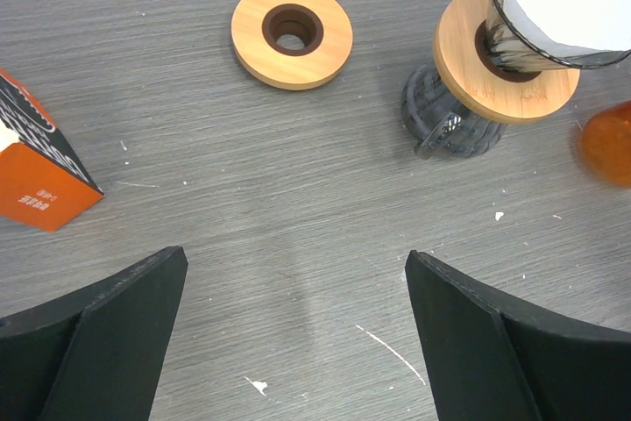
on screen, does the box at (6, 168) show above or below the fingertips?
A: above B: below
A
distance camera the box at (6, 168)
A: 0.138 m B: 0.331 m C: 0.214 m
C
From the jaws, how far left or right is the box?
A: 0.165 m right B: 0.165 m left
B
